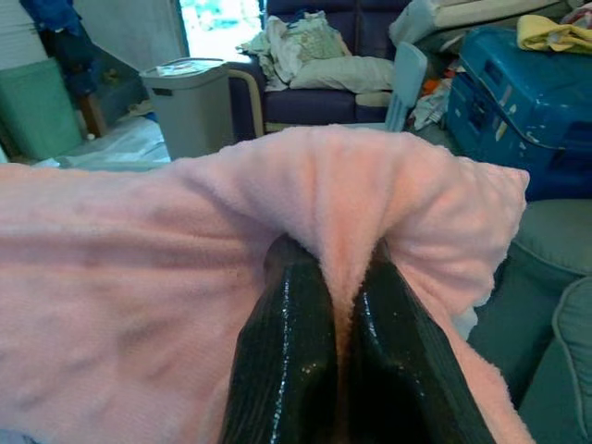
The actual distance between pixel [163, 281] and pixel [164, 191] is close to 1 inch.
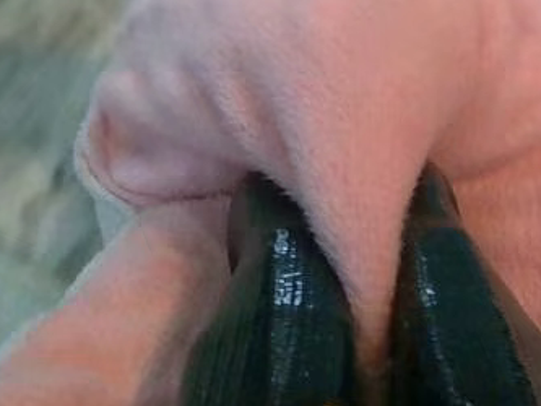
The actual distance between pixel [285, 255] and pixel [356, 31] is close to 1 inch.
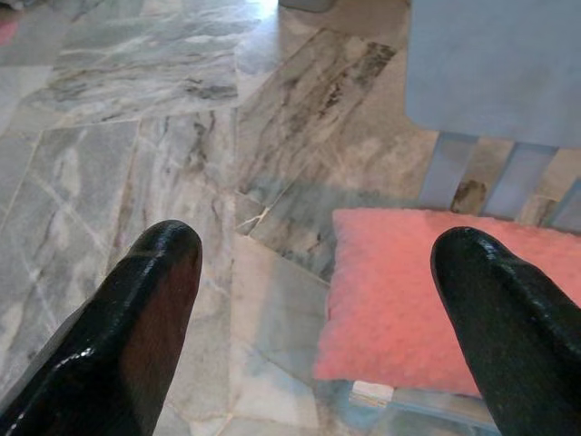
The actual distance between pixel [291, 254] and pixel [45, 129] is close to 35 inches.
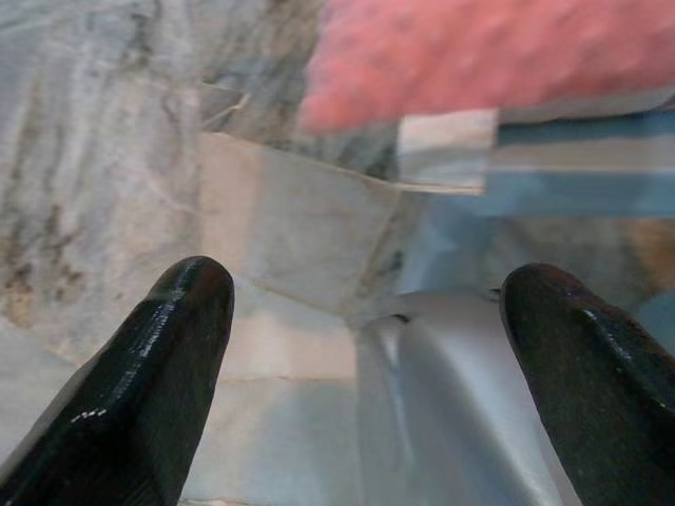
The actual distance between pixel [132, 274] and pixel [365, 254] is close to 12 inches.
